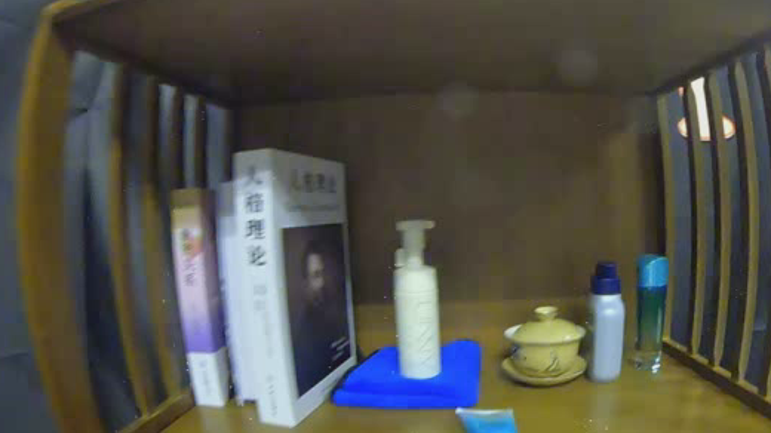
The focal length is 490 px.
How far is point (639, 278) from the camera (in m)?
0.477
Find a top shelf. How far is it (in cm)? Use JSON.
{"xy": [438, 3], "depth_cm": 28.7}
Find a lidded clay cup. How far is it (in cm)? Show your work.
Location: (544, 346)
Edges: (507, 346), (580, 346)
Span in the image = 580 - 507 = 73 px
Real span ≈ 7.2 cm
Distance from the camera = focal length · real span / span in the image = 490 · 7.2 / 73 = 48.3 cm
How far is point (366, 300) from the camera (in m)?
0.577
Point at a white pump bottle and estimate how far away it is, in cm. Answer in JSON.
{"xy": [417, 303], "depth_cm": 46.7}
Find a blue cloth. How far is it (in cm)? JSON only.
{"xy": [412, 393], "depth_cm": 43.0}
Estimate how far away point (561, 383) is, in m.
0.463
